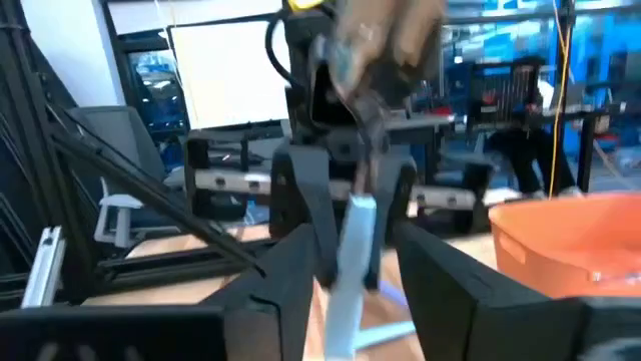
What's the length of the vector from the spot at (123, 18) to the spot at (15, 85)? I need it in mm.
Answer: 3332 mm
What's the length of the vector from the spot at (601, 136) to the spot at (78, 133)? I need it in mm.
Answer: 4658 mm
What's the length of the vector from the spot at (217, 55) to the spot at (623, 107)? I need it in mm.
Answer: 3252 mm
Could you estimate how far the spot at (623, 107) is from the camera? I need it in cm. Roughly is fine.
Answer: 235 cm
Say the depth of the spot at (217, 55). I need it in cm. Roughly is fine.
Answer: 291 cm
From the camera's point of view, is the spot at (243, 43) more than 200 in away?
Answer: nope
